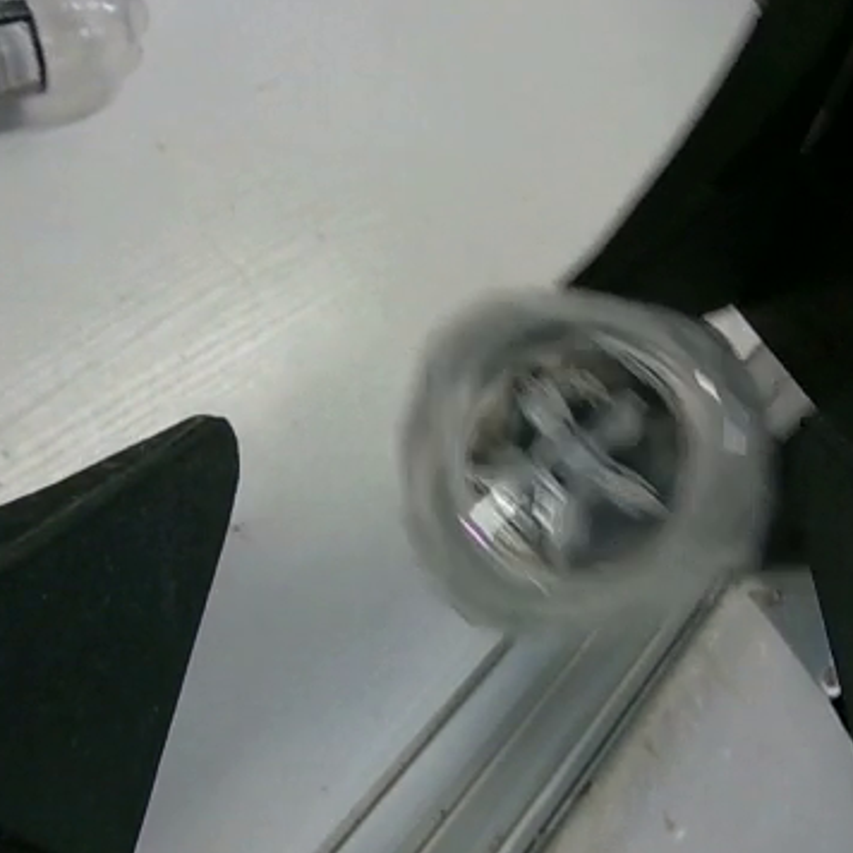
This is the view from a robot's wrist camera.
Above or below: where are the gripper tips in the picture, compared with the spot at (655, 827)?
Above
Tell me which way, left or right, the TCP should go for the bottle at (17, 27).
Left
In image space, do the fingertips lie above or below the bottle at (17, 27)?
Below
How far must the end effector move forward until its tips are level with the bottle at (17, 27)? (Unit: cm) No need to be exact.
21 centimeters
